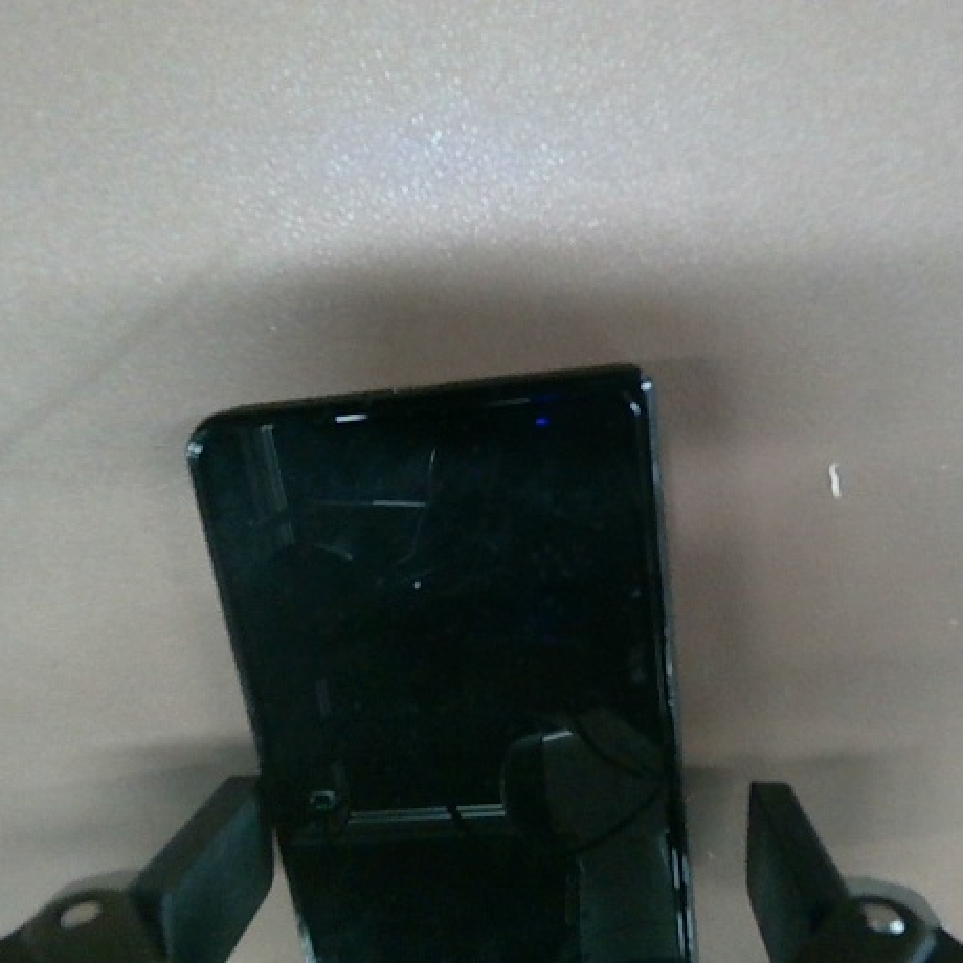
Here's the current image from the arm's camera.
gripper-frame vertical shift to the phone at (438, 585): up 5.1cm
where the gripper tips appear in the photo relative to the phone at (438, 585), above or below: below
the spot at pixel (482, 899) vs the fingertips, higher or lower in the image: lower
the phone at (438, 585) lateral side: left
